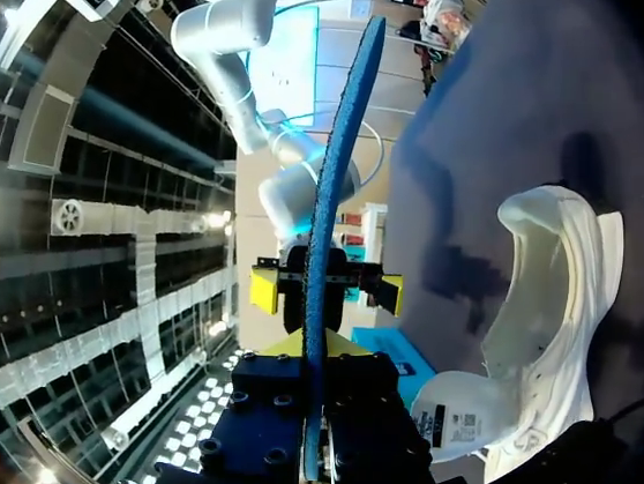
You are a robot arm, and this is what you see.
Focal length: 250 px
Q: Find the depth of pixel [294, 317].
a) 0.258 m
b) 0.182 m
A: a
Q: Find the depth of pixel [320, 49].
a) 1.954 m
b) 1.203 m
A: a
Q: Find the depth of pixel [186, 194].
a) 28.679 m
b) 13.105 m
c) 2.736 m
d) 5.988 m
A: d
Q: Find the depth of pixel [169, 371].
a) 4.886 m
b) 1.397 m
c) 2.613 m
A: a
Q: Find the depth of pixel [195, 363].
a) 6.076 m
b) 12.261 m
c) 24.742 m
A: a
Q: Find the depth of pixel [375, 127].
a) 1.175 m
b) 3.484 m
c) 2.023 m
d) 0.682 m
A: c
